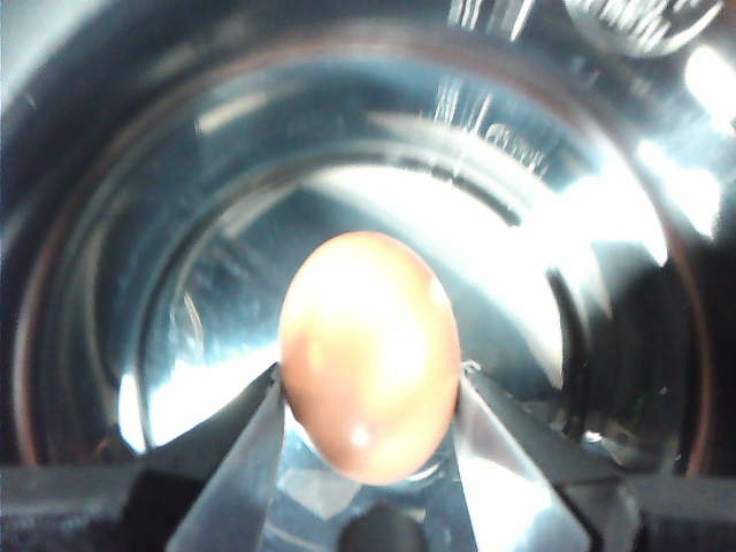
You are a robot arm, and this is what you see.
### Of the two, the spot at (168,426) and the spot at (253,488), which is closest to the camera?
the spot at (253,488)

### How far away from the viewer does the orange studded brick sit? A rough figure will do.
not found

### I'm wondering how far the spot at (708,236) is from the spot at (234,98). A rough figure will do.
149 mm

### At which pixel can you see the reddish-brown egg, and how far away, in millimeters?
(369,345), 109 mm

